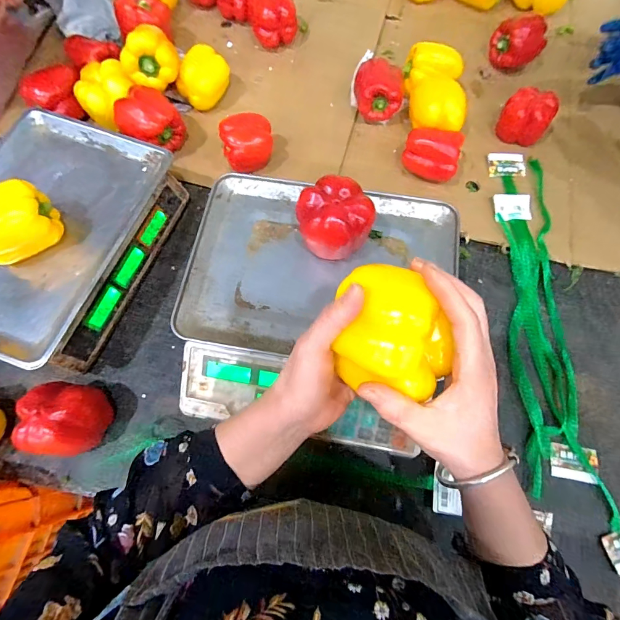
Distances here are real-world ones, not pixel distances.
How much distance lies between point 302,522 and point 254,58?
2.573 feet

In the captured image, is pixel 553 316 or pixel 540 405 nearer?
pixel 540 405

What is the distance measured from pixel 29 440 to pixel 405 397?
0.426 metres

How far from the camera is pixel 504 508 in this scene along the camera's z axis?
25.6 centimetres

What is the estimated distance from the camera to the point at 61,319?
45.4 centimetres

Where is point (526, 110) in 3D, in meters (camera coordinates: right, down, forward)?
(0.345, -0.320, 0.575)

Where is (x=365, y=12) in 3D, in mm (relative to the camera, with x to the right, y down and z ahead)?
(109, -586, 709)

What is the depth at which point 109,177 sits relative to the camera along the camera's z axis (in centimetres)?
53.0

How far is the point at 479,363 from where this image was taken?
0.238 meters

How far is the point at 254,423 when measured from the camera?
277 mm

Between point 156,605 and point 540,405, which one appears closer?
point 156,605

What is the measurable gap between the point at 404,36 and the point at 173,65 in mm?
448

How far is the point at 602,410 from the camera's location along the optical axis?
0.502m

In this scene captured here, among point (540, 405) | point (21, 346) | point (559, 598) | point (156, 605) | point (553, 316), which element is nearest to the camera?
point (156, 605)

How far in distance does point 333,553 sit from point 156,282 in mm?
483

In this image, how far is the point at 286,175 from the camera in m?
0.615

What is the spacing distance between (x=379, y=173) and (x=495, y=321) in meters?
0.312

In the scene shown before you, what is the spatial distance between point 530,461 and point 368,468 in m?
0.216

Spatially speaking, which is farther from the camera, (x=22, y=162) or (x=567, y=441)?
(x=22, y=162)

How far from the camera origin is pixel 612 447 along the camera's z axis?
48.6 centimetres

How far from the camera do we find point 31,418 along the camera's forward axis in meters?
0.415

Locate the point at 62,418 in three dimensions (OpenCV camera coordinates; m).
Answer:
(-0.294, 0.129, 0.427)

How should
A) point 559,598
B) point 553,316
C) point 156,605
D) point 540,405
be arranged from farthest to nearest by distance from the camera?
point 553,316, point 540,405, point 559,598, point 156,605
